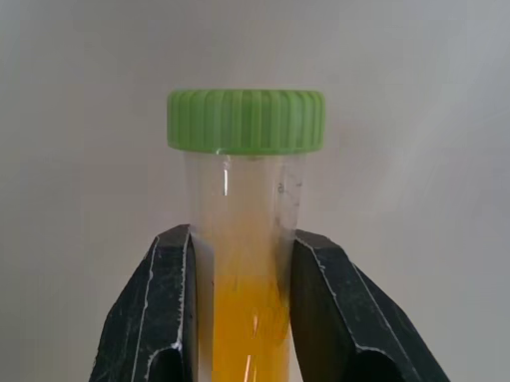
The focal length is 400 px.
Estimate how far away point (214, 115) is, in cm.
7.7
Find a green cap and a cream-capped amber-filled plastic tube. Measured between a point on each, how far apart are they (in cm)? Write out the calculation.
Green cap: at (219, 121), depth ≈ 7.7 cm
Cream-capped amber-filled plastic tube: at (246, 140), depth ≈ 7.8 cm
Gap in the image plane ≈ 0.6 cm
Depth gap = 7.8 - 7.7 = 0.1 cm
Total distance = √(gap in the image plane² + depth gap²) = √(0.6² + 0.1²) = 0.6 cm
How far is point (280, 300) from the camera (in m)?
0.09
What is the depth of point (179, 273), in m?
0.07
